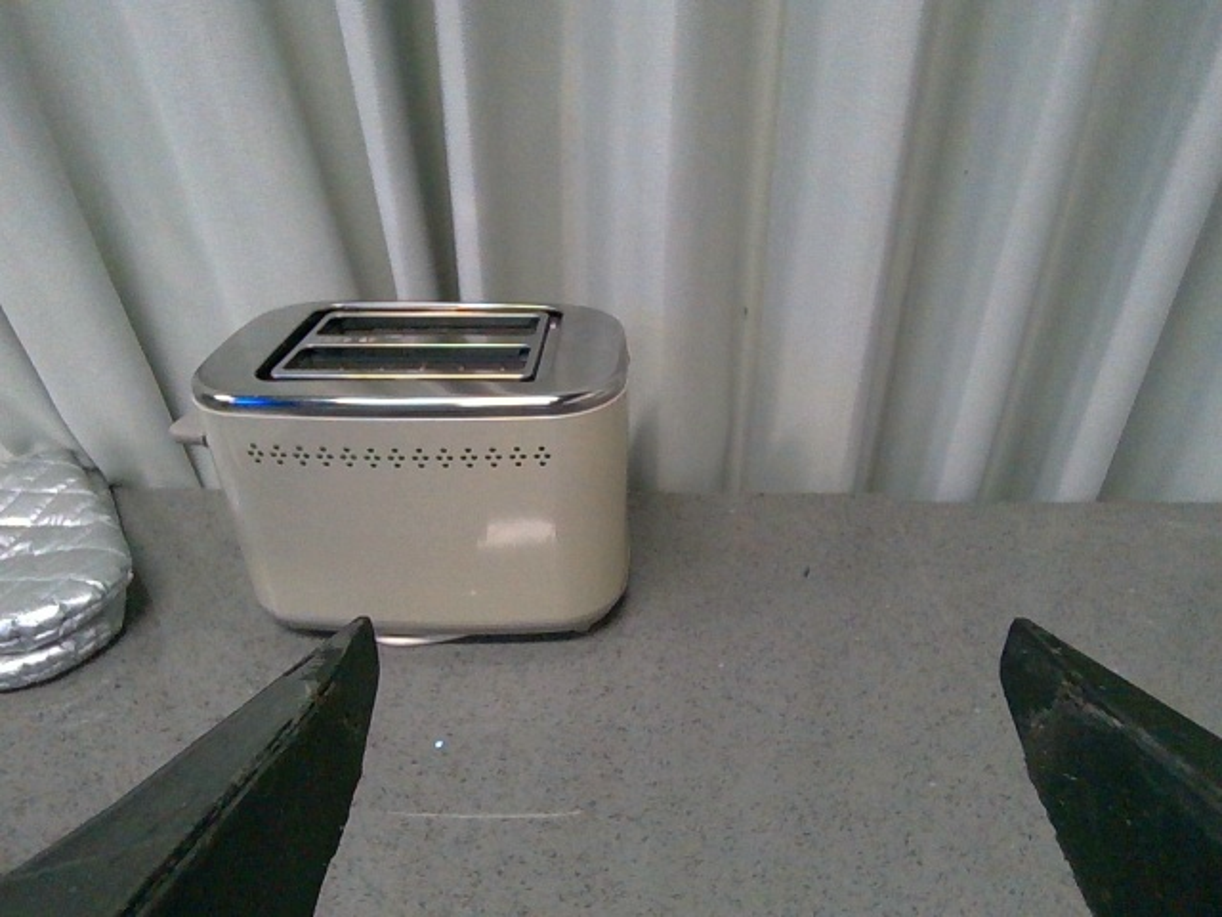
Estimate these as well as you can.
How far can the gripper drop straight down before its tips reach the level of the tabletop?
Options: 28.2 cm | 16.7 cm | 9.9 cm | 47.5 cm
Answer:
28.2 cm
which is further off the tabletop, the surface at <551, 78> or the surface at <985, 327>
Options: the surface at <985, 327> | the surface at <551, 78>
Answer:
the surface at <551, 78>
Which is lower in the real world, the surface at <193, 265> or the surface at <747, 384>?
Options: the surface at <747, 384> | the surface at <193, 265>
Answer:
the surface at <747, 384>
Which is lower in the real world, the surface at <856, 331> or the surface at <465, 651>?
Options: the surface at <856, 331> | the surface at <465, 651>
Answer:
the surface at <465, 651>
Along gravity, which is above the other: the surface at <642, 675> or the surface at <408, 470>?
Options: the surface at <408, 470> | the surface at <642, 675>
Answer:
the surface at <408, 470>
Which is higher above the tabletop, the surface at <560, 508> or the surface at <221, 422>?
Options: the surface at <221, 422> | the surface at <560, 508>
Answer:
the surface at <221, 422>
